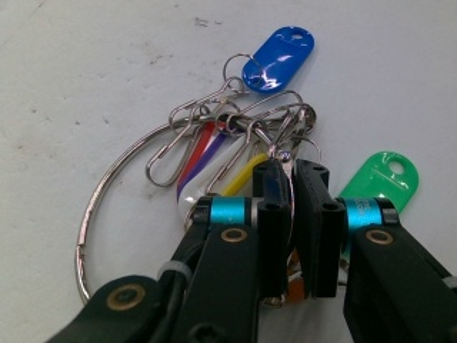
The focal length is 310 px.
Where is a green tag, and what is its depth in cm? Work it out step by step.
Location: (386, 179)
Opposite edges: (357, 171), (416, 187)
Size in pixels = √((416 − 357)² + (187 − 171)²) = 61 px
Real size ≈ 2.4 cm
Distance = focal length × real size ÷ size in pixels = 310 × 2.4 ÷ 61 = 12.2 cm
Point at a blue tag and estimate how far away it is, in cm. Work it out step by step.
Location: (273, 67)
Opposite edges: (261, 47), (295, 71)
Size in pixels = √((295 − 261)² + (71 − 47)²) = 42 px
Real size ≈ 2.0 cm
Distance = focal length × real size ÷ size in pixels = 310 × 2.0 ÷ 42 = 14.8 cm
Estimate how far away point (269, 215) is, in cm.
8.0
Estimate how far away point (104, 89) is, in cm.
15.4
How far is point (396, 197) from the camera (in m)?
0.12
